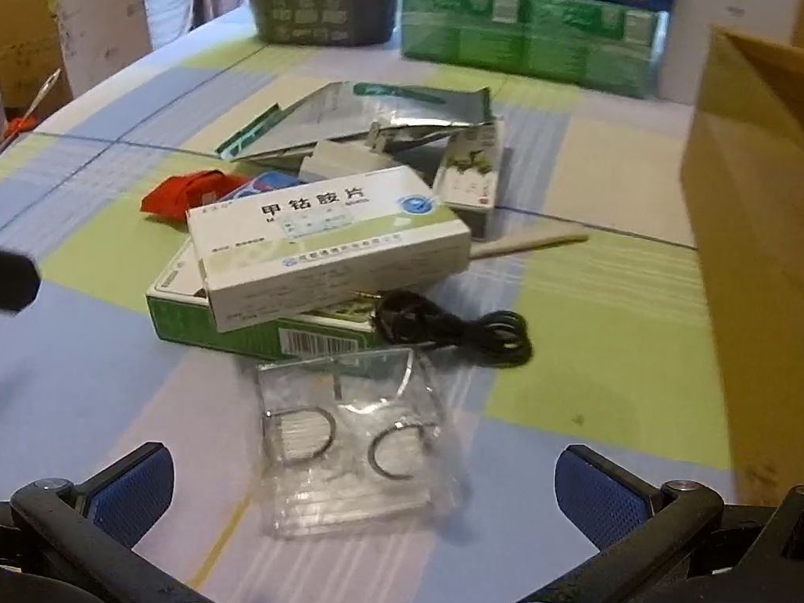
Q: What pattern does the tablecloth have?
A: It has a checked pattern of pastel blocks with thin lines.
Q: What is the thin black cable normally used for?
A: Connecting electronic devices
Q: How much does the white medicine box located at (328, 245) measure along its longest side? (Unit: m) Tell me briefly.
A: 0.117 meters, roughly.
Q: Quick one: depth of the white medicine box located at (328, 245)? (Unit: m) Answer in a sentence.
A: The white medicine box located at (328, 245) sits about 0.248 meters away.
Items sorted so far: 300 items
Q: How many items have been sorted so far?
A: 300 items
Q: Which is at a greater distance from the camera, the object located at (367, 120) or the green box located at (273, 328)? Tell me briefly.
A: Probably the object located at (367, 120).
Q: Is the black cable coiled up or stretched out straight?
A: The black cable is coiled up in a bundle.
Q: How far into the scene is the red packet located at (183, 191), counting from the camera? (Unit: m) Tell me briefly.
A: Close to 0.362 meters.
